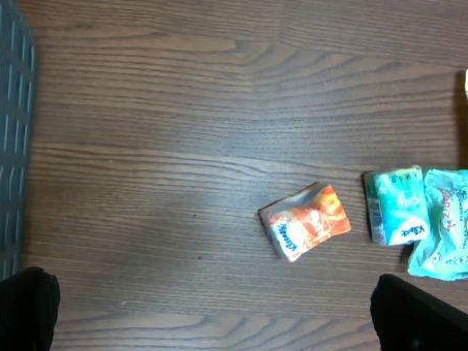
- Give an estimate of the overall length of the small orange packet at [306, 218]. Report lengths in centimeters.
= 7.7
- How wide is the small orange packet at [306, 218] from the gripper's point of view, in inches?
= 2.1
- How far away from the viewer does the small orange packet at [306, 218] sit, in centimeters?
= 31.7
